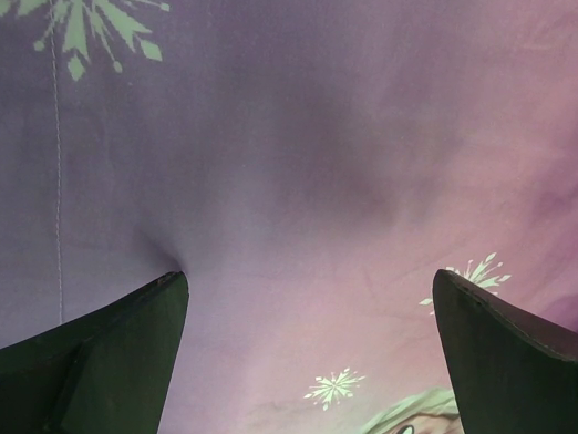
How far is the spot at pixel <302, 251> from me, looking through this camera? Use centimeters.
16.4 centimeters

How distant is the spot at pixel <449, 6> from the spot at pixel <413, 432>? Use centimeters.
26.6 centimeters

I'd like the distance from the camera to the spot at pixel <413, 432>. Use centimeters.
28.4 centimeters

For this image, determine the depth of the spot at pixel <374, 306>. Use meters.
0.195 meters

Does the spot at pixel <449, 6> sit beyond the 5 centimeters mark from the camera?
yes

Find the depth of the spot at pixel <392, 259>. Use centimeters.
17.6 centimeters

